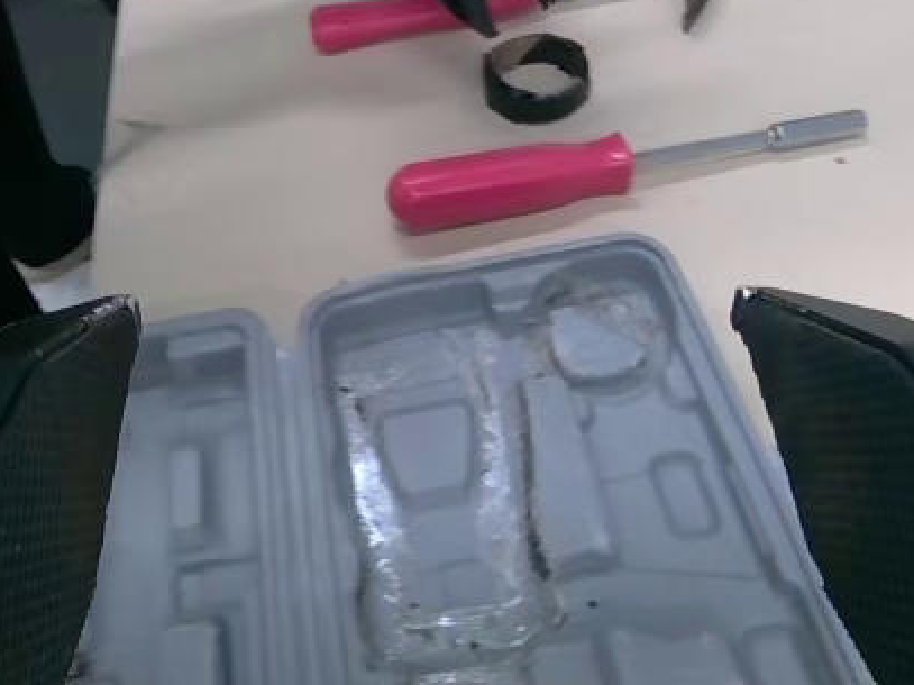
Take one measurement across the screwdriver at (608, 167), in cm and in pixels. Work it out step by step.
Physical span ~ 17.9 cm
Opposite edges: (390, 201), (865, 128)
Span in pixels = sqrt((865 - 390)**2 + (201 - 128)**2) = 481 px
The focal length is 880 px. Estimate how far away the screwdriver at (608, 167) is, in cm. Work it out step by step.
Distance = focal length * physical span / span in pixels = 880 * 17.9 / 481 = 32.7 cm
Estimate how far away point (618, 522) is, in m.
0.237
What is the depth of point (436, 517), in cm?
24.8
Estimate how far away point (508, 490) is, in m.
0.249
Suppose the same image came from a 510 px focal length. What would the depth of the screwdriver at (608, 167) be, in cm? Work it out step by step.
Distance = focal length * physical span / span in pixels = 510 * 17.9 / 481 = 19.0 cm
